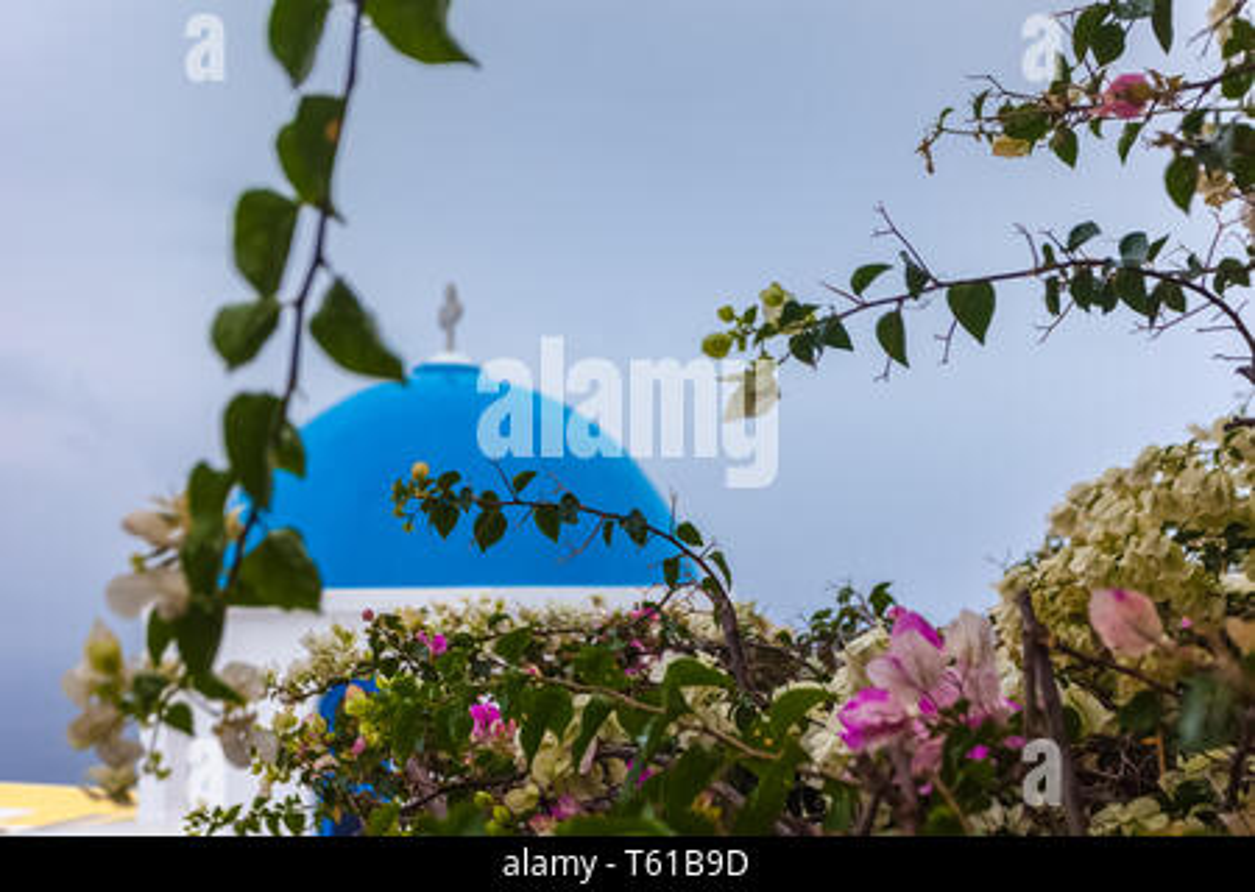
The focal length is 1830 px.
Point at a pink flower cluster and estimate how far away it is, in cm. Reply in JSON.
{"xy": [927, 689], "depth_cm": 100.6}
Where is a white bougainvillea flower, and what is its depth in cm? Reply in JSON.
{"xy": [149, 592], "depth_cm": 83.3}
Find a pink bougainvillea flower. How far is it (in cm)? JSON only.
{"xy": [916, 667], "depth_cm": 100.4}
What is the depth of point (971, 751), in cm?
95.9
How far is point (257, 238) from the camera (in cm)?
81.8
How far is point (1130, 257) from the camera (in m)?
1.386
